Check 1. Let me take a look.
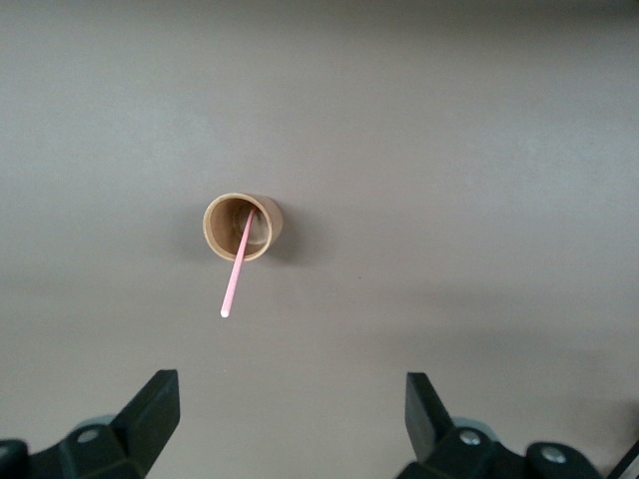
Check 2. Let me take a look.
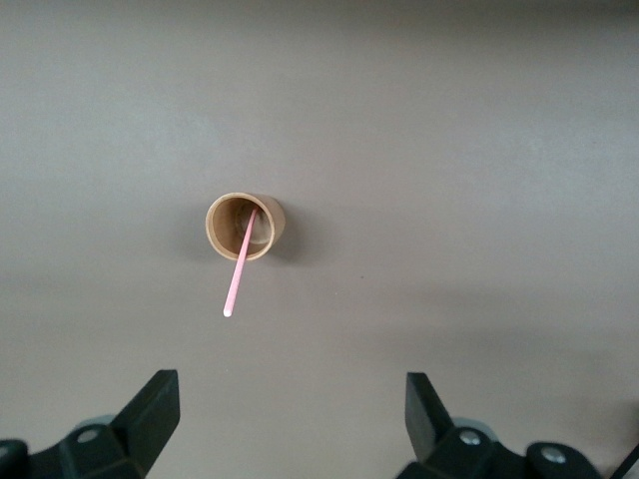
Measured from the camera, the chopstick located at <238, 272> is 17.1 inches away.
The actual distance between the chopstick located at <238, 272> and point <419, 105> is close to 13.8 inches.
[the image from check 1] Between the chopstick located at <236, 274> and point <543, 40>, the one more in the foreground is the chopstick located at <236, 274>.
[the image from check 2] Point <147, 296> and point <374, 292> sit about 13.8 inches from each other.
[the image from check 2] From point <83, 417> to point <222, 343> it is 10.4 inches.
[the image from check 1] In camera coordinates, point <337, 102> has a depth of 22.0 inches.
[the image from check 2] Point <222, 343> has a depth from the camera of 23.8 inches.
